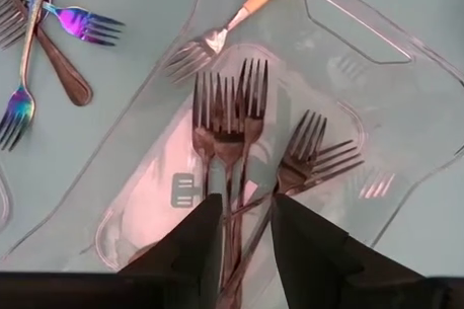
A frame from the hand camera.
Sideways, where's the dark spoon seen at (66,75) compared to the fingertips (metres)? Left: 0.140 m
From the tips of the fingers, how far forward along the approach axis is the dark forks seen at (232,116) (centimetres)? Around 16.8 cm
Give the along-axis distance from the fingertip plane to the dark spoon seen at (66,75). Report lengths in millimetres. Around 192 mm
